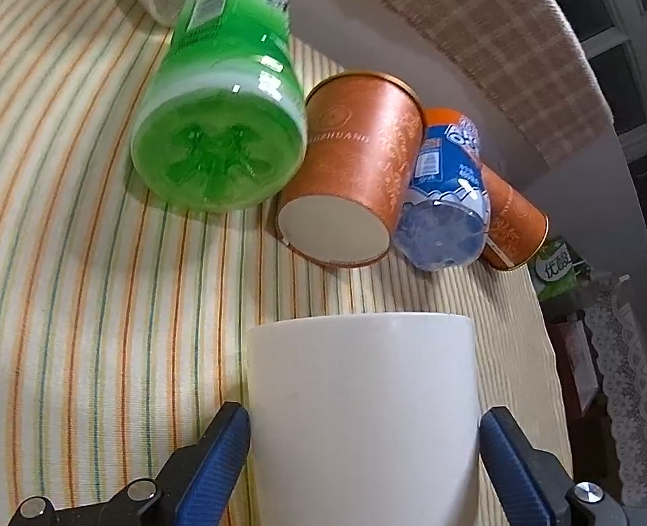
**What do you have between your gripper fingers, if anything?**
A plain white cup is between my gripper fingers.

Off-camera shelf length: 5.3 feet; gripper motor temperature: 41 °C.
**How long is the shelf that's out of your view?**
5.3 feet

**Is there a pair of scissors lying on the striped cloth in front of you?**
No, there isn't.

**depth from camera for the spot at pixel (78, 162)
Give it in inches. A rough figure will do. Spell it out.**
five inches

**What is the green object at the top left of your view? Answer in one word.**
Bottle

